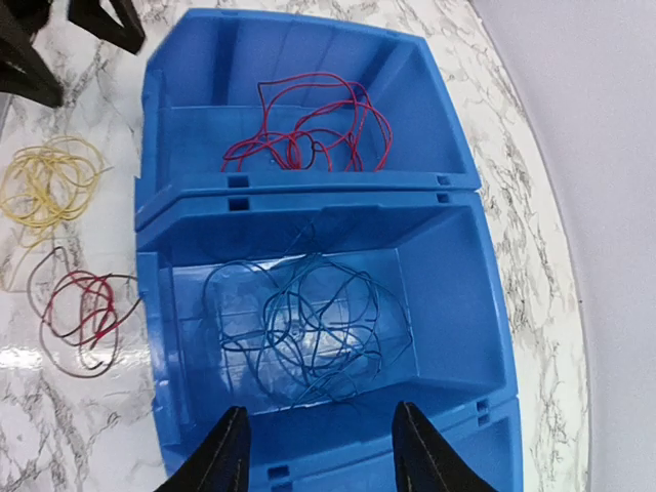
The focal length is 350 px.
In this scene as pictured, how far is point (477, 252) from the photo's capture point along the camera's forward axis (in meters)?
0.235

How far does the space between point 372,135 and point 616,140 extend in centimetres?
36.6

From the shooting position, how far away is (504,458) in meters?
0.200

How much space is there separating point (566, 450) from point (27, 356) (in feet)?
2.054

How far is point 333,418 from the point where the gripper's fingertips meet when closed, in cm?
15.0

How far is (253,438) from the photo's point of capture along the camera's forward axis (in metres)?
0.196

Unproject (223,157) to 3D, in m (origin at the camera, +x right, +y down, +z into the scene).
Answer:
(-0.085, -0.076, 0.300)

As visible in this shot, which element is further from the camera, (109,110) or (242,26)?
(109,110)

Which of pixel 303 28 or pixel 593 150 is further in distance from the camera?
pixel 593 150

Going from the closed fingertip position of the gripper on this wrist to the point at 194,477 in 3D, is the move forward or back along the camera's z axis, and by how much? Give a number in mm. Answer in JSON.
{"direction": "back", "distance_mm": 35}

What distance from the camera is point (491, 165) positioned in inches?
16.52

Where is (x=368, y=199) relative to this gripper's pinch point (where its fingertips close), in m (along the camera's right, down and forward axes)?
(0.028, -0.078, 0.115)

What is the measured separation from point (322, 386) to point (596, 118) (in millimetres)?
518

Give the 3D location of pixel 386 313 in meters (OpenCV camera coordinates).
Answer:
(0.061, 0.063, 0.312)

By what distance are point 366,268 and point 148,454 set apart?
248 millimetres

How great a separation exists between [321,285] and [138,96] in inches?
10.00

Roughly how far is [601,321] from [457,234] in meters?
0.367

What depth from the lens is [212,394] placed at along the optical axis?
0.818ft

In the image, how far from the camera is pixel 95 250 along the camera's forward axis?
9.87 inches

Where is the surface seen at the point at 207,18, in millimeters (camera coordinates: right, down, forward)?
(-81, -162, 211)

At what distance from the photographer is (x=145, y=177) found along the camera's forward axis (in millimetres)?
222

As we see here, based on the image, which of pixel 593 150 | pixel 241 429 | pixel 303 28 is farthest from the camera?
pixel 593 150

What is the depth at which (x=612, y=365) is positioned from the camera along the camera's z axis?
0.374 meters

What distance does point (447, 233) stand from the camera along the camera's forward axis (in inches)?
10.36

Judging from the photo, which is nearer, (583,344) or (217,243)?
(217,243)

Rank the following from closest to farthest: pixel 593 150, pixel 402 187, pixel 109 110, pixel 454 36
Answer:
pixel 402 187, pixel 109 110, pixel 593 150, pixel 454 36

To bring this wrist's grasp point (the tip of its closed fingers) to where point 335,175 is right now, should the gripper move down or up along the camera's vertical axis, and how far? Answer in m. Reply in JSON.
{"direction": "up", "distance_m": 0.090}
